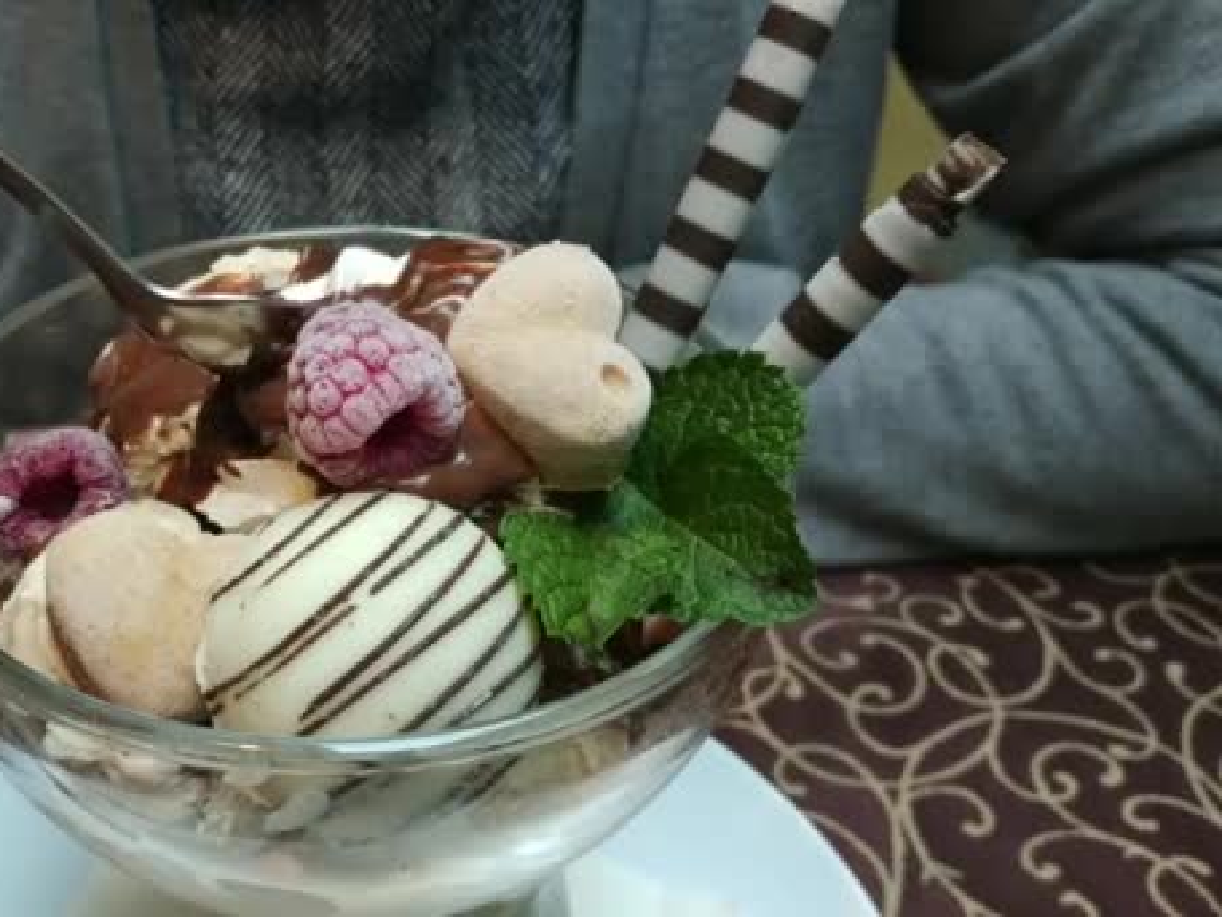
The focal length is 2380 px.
Determine the distance from the striped wafer roll stick at (877,261) to the meringue cookie at (556,365). Report lengths in centimetres.
=> 4.7 cm
Determine the distance from the mint sprig at (682,516) to the red raspberry at (371,395). Report lengths in centimetres.
=> 4.9 cm
Determine the distance from point (379,786) to point (199,677). Report lengths in centimetres.
=> 2.8 cm
Determine the distance from point (1113,620) to point (355,416). Report lengths in centimetres.
=> 19.0 cm
